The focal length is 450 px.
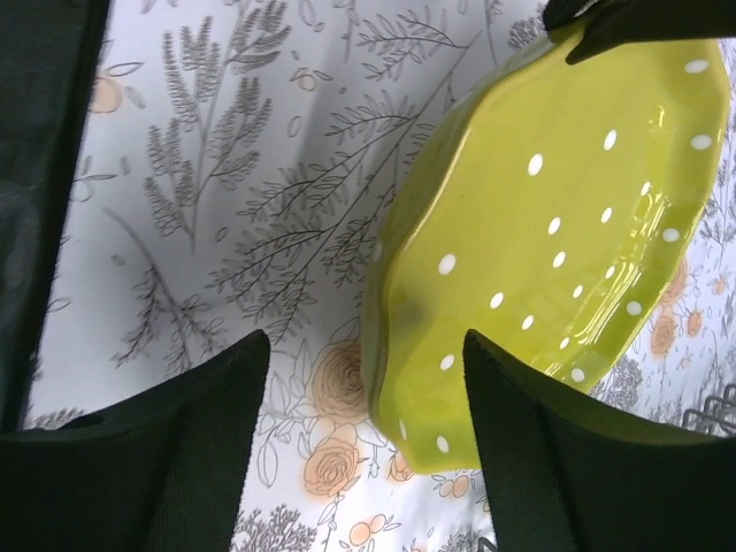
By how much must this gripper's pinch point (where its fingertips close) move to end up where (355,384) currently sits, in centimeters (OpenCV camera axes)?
(-0.4, 2.6, 4.9)

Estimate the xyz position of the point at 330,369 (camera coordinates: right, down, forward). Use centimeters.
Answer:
(-1.6, 3.7, 19.0)

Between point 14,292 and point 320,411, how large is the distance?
0.380 ft

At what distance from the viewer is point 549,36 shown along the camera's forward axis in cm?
12.4

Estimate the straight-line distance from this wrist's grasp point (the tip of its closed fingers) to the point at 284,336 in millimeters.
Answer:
43

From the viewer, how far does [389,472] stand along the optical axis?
0.710 feet

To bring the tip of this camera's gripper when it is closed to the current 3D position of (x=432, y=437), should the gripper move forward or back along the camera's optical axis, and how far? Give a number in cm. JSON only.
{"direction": "forward", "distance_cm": 2.6}

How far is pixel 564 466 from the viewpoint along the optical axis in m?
0.070

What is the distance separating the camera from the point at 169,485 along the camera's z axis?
0.248 ft

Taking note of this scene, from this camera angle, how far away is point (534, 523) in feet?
0.273

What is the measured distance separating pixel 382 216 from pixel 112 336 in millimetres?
109

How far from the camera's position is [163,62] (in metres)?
0.141

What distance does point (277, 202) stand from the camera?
16.6cm

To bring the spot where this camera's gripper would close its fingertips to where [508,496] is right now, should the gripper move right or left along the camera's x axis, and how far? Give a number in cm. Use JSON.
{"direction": "right", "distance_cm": 3.2}

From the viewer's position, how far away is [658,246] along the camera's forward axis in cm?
21.9

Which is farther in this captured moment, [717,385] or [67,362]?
[717,385]

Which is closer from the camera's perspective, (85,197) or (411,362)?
(85,197)

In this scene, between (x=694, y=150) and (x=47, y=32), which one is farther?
(x=694, y=150)

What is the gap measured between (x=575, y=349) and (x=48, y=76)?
0.240 metres

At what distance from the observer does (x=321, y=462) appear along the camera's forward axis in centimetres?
19.7

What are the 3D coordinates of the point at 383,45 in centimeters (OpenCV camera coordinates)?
(0.6, -9.1, 17.4)

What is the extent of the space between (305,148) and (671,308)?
27.9 centimetres

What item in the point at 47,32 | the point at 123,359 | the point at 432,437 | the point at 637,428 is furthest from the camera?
the point at 432,437

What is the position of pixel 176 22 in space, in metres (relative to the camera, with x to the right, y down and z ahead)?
(-0.060, -0.081, 0.141)

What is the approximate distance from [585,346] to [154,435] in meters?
0.216

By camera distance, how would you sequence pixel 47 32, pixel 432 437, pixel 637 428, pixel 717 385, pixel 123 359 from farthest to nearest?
1. pixel 717 385
2. pixel 432 437
3. pixel 123 359
4. pixel 47 32
5. pixel 637 428

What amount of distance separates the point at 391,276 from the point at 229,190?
0.071m
